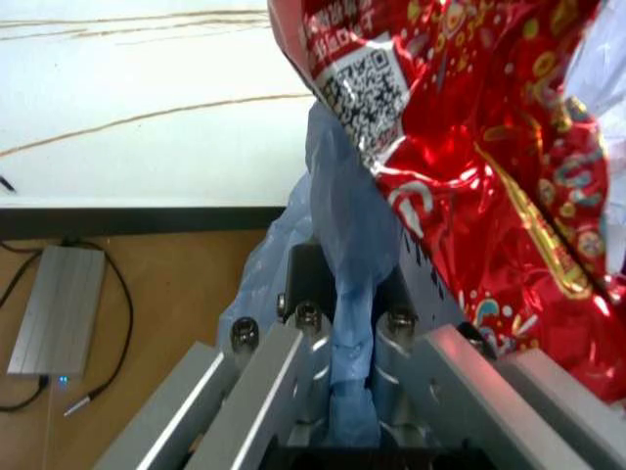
Operator: depth of the spot at x=214, y=72
Report lengths in millimetres. A rough figure will do.
Robot: 231 mm
Operator: how far is the spot at x=94, y=136 from the spot at x=214, y=72 in real life
Report lengths in millimetres. A rough figure will do.
Robot: 89 mm
Operator: At what distance from the camera does the spot at x=184, y=287 appear, in millimetres? A rough figure will do.
Robot: 950 mm
Operator: What's the z-distance of the spot at x=57, y=359 from the camera, in millimetres? A rough figure will do.
Robot: 727 mm
